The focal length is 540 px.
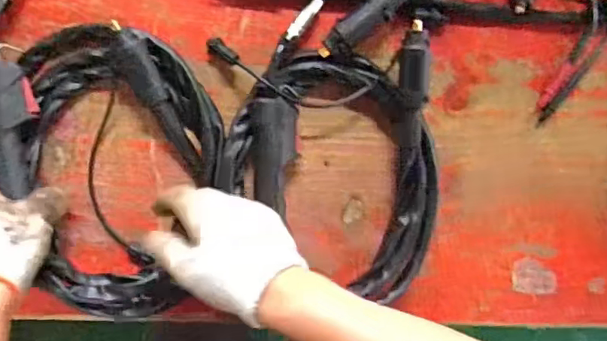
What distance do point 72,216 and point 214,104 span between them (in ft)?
0.63

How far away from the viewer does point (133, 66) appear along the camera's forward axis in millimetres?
551

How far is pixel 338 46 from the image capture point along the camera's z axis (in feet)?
1.89

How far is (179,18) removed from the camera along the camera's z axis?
58.1 centimetres

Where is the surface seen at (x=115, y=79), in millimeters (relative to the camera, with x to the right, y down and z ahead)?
(-196, -94, 566)

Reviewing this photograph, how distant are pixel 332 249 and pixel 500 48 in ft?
1.00

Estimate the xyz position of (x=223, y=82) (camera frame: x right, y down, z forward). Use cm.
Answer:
(-8.8, -9.6, 59.4)

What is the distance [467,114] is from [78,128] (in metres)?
0.43

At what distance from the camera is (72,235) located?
22.95 inches

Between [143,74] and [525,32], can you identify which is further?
[525,32]

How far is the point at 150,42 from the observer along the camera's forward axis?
546mm

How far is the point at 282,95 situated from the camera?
578 millimetres

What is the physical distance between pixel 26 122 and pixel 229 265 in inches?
10.26

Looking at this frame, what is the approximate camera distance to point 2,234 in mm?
459

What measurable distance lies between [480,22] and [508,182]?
19.0 centimetres

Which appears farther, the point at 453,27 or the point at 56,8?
the point at 453,27

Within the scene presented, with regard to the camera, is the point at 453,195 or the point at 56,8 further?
the point at 453,195

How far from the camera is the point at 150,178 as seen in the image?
1.927ft

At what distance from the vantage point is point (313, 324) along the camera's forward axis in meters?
0.42

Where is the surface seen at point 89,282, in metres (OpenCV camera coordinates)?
(-0.211, 0.111, 0.538)
